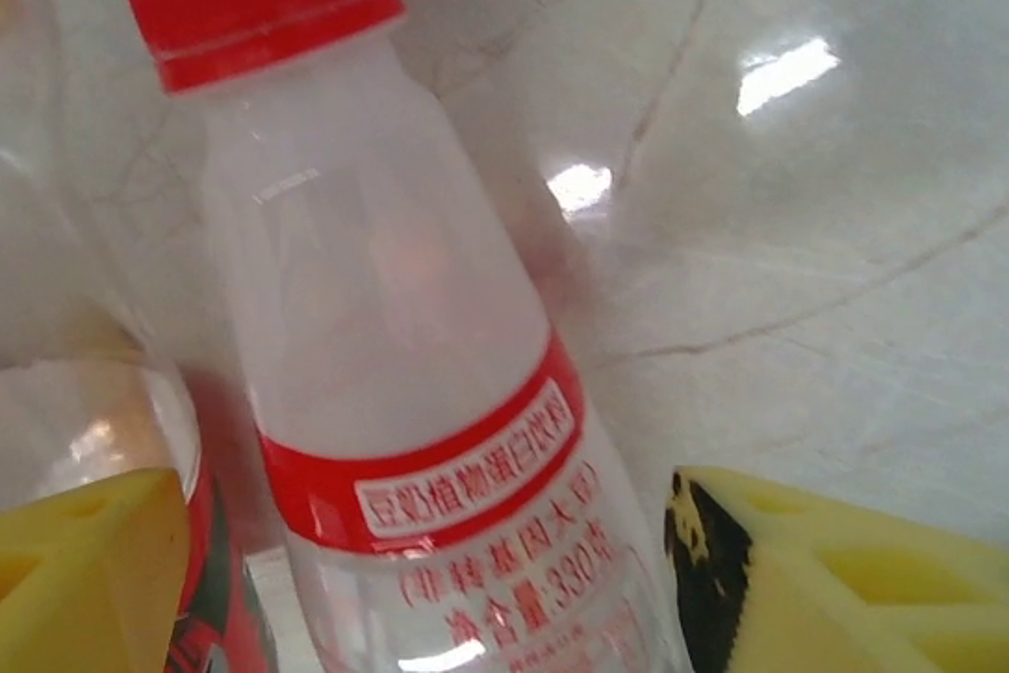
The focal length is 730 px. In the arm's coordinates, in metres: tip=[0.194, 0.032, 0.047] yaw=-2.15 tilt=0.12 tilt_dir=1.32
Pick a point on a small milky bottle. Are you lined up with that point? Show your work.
Small milky bottle: pixel (384, 303)
Where the gripper would land: (424, 505)
Gap right in the image ≈ -0.004 m
Gap up in the image ≈ 0.028 m
Image right, in the arm's axes = (cos(yaw), sin(yaw)) = (cos(-2.15), sin(-2.15)) = (-0.547, -0.837)
Image up, in the arm's axes = (-sin(yaw), cos(yaw)) = (0.837, -0.547)
Move = gap right * image right + gap up * image up = -0.004 * (-0.547, -0.837) + 0.028 * (0.837, -0.547) = (0.026, -0.012) m
Target = tip + move = (0.194, 0.032) + (0.026, -0.012) = (0.220, 0.020) m
Distance to move = sqrt(0.026^2 + (-0.012)^2) = 0.029 m
Lined up (within 0.02 m)? 0.029 >= 0.02, so no
